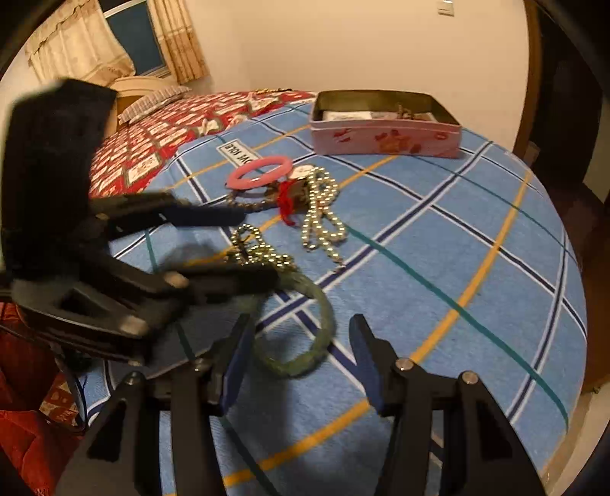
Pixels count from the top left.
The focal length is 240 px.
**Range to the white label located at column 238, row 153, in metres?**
The white label located at column 238, row 153 sits about 0.305 m away.

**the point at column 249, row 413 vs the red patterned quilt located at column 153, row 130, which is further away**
The red patterned quilt located at column 153, row 130 is deeper.

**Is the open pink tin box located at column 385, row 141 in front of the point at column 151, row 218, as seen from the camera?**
no

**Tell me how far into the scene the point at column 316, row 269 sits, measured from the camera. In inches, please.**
About 6.6 in.

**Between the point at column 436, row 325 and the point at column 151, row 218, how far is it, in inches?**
Straight line: 7.7 in.

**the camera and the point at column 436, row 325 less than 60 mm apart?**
no

